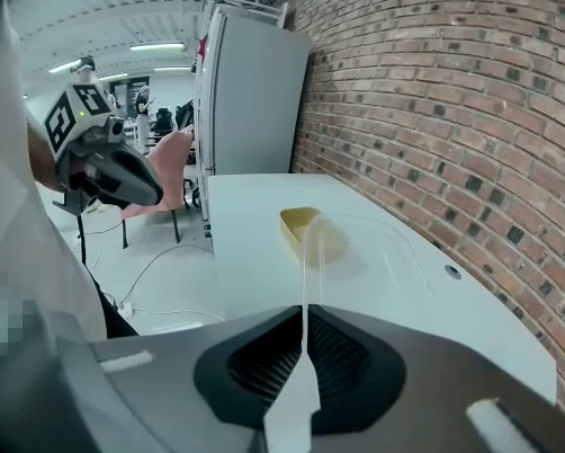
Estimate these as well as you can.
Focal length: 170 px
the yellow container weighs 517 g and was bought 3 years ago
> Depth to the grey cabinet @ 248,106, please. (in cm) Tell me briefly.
The depth of the grey cabinet @ 248,106 is 81.2 centimetres.
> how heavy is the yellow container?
517 g
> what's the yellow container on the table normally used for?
holding small things
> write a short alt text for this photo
a gripper's view of a white table beside a brick wall, with a workspace in the background.
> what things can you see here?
there's a white table, a yellow container, a brick wall, a tall grey cabinet, a pink-covered seat, a device with black and white markers, cables and some people.
